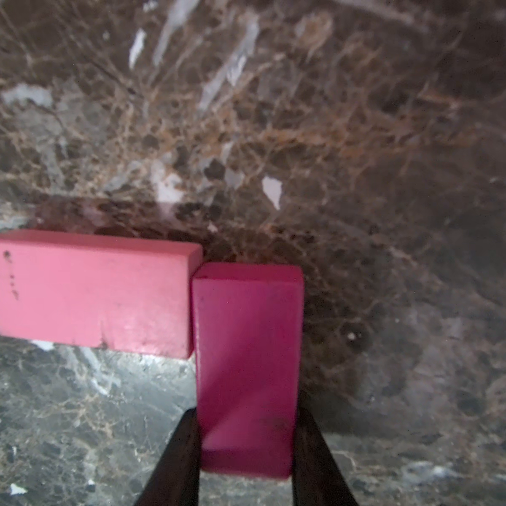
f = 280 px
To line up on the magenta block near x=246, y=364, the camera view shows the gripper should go up.
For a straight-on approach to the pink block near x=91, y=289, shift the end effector two inches left and two inches up.
